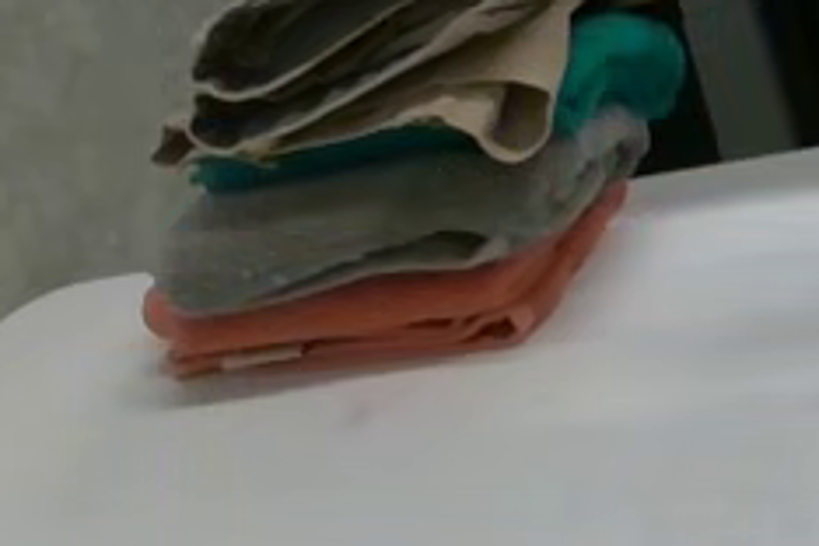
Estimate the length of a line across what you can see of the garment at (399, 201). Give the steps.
Real span ≈ 5.1 cm
Opposite edges: (391, 163), (415, 272)
Span in pixels = √((415 − 391)² + (272 − 163)²) = 112 px
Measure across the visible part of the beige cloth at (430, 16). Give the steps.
Real span ≈ 14.9 cm
Opposite edges: (217, 18), (567, 15)
Span in pixels = √((567 − 217)² + (18 − 15)²) = 350 px
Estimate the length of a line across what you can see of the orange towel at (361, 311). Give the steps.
Real span ≈ 21.9 cm
Opposite edges: (168, 356), (587, 259)
Span in pixels = √((587 − 168)² + (356 − 259)²) = 430 px
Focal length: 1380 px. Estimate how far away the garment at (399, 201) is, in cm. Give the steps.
Depth = focal length × real span / span in pixels = 1380 × 5.1 / 112 = 62.8 cm
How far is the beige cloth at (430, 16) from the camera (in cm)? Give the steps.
Depth = focal length × real span / span in pixels = 1380 × 14.9 / 350 = 58.7 cm
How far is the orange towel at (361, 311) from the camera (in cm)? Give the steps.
Depth = focal length × real span / span in pixels = 1380 × 21.9 / 430 = 70.3 cm
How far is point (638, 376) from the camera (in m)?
0.566
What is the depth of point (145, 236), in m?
1.150
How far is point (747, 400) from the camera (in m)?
0.517
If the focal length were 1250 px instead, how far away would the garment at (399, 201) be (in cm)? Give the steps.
Depth = focal length × real span / span in pixels = 1250 × 5.1 / 112 = 56.9 cm
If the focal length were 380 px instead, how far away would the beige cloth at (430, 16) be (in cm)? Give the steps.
Depth = focal length × real span / span in pixels = 380 × 14.9 / 350 = 16.2 cm
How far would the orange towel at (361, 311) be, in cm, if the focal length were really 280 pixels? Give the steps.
Depth = focal length × real span / span in pixels = 280 × 21.9 / 430 = 14.3 cm
